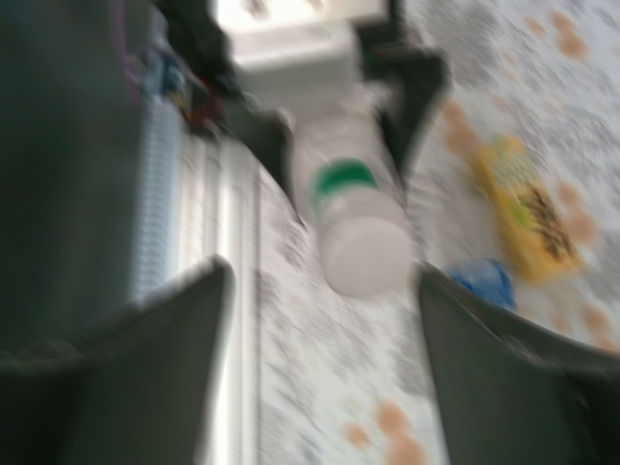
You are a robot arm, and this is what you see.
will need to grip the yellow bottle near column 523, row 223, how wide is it 2.4 inches.
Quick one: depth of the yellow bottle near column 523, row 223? 17.7 inches.
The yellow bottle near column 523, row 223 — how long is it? 8.9 inches.
